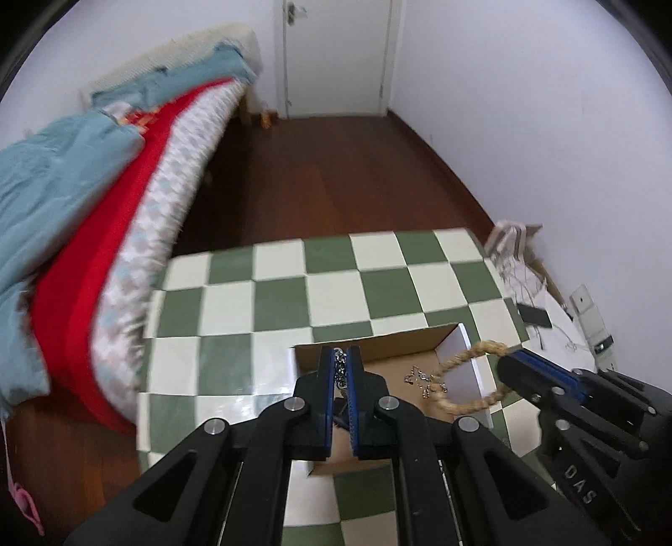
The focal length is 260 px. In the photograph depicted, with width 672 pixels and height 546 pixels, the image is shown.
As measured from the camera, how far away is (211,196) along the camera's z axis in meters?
1.13

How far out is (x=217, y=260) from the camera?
36.2cm

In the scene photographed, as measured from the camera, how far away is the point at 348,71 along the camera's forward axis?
1484 mm

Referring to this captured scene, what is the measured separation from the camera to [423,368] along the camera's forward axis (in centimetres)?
28.3

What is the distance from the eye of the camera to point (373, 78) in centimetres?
155.7

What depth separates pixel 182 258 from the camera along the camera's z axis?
36.1 cm

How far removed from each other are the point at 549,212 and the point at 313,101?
6.041ft

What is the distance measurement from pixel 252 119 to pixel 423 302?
6.822 feet

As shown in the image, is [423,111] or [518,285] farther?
[423,111]

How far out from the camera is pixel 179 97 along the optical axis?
92.9 centimetres

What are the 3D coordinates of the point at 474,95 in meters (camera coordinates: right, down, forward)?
(0.657, -0.912, 0.856)

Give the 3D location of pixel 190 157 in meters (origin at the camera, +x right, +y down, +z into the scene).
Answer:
(-0.415, -0.359, 0.574)

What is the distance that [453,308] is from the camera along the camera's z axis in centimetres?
33.4

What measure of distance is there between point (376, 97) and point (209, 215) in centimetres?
168.0

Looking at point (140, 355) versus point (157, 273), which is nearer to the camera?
point (140, 355)

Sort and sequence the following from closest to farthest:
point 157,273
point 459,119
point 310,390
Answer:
point 310,390 → point 157,273 → point 459,119

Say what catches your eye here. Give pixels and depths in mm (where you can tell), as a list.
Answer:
- box (445, 336): 269 mm
- bracelet (471, 378)
- silver chain (340, 368)

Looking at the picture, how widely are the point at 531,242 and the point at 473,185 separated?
49.6 cm
